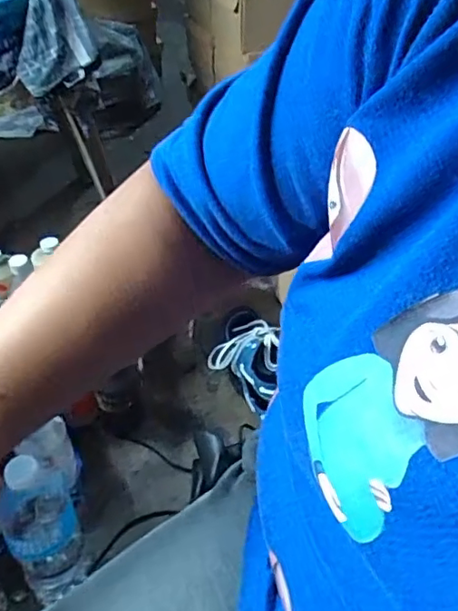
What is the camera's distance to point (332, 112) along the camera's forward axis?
21.0 cm

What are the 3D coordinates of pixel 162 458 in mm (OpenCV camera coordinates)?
(-100, 234, 875)

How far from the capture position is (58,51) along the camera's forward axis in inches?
35.73

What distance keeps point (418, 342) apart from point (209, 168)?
157 mm

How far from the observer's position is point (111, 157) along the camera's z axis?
4.986 feet

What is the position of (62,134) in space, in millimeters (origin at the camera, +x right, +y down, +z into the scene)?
(-494, -510, 1636)

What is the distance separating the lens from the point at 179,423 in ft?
3.008

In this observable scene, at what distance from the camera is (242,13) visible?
3.164ft

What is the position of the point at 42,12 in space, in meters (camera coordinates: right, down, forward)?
(-0.299, -0.471, 0.870)

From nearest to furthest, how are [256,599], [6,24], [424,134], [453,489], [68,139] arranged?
1. [453,489]
2. [424,134]
3. [256,599]
4. [6,24]
5. [68,139]

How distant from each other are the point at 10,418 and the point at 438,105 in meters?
0.245

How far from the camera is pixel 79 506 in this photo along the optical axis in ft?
2.665

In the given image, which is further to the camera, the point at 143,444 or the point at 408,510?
the point at 143,444

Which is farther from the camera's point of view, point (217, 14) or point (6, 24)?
point (217, 14)

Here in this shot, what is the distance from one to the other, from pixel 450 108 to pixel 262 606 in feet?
0.786

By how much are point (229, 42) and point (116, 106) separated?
66.7 centimetres

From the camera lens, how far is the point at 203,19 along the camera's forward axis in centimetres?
113.1

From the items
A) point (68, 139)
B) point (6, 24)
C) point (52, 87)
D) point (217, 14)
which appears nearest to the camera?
point (6, 24)

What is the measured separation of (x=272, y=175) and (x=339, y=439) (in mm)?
127

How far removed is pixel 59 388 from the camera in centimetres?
30.0

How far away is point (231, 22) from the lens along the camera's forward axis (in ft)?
3.250

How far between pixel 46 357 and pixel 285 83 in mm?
178

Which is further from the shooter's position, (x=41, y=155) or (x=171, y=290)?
(x=41, y=155)
